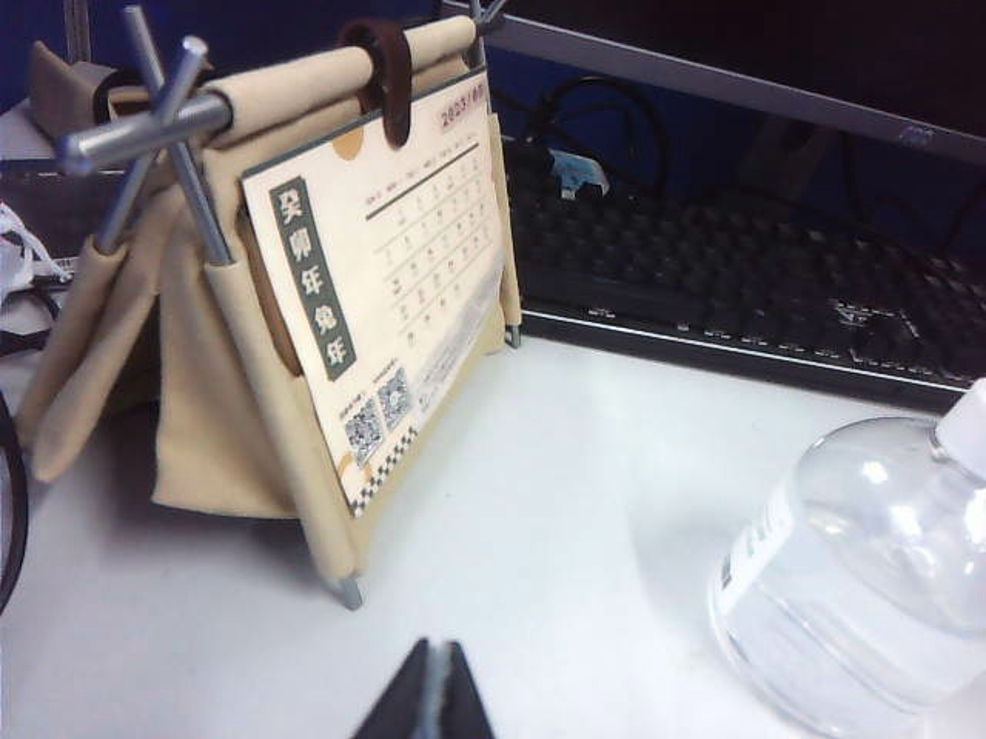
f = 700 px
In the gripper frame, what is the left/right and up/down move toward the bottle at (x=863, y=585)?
right: 11.8 cm, down: 8.3 cm
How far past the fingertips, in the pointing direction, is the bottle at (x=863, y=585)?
~9.4 cm
